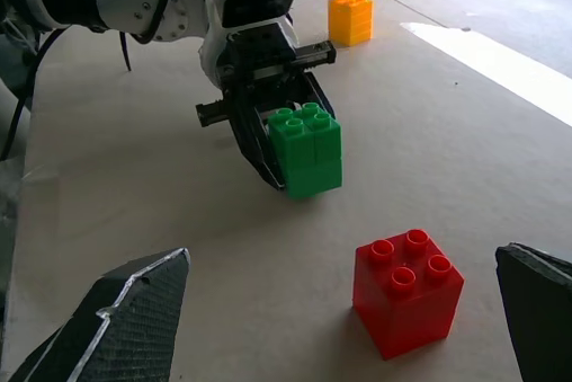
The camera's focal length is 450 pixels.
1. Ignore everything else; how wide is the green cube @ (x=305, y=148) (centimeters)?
3.5 cm.
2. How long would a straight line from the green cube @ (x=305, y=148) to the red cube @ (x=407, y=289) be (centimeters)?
9.9 cm.
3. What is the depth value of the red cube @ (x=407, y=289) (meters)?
0.159 m.
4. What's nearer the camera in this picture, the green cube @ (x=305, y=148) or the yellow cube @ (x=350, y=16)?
The green cube.
